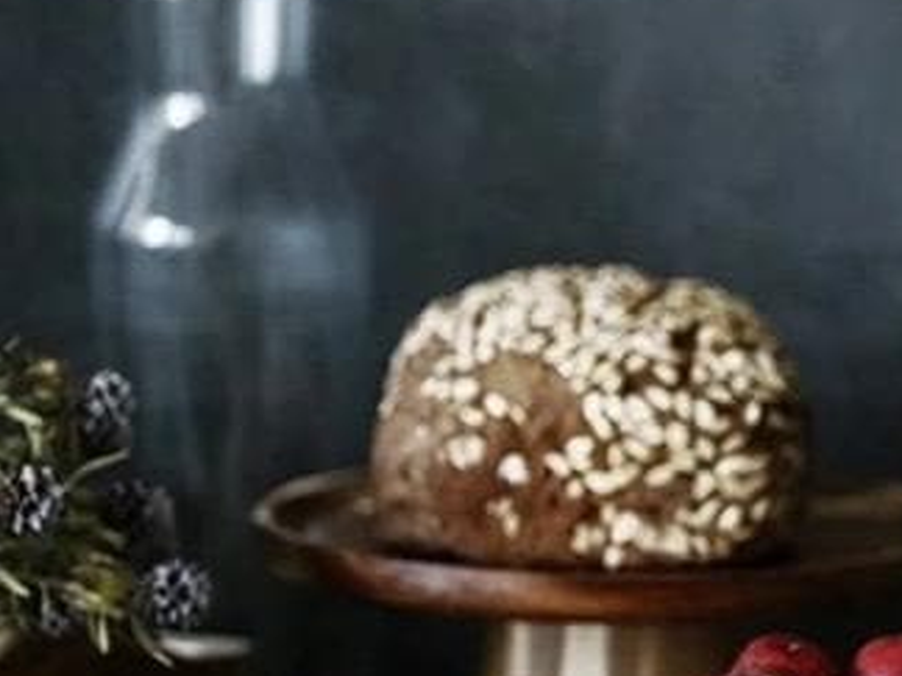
Given 2 m, is the seeded bread loaf at [588, 424] nearer the camera than that? Return a boolean. True
What distance separates the wooden cake stand at [599, 649] from the camera? About 1.64 m.
Report the depth value at the glass carafe at [232, 276]. The depth is 1.75 m.
How far into the scene is the spot at pixel [850, 401], counting from the camera? It's 1.84 m away.
